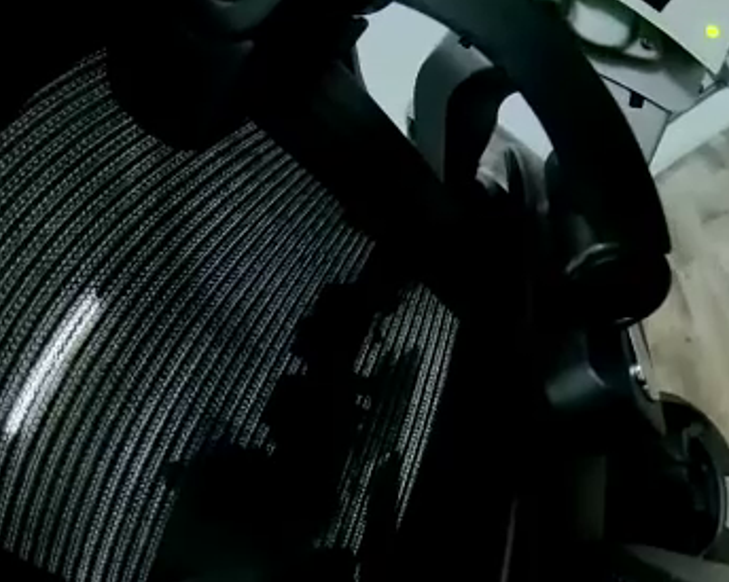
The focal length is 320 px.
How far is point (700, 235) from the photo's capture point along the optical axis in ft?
3.095

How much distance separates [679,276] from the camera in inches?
38.00

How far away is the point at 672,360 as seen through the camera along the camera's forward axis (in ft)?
2.632

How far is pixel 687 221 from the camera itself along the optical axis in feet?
3.433

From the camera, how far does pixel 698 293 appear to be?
0.832 m

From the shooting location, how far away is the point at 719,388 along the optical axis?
575mm

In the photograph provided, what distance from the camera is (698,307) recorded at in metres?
0.800
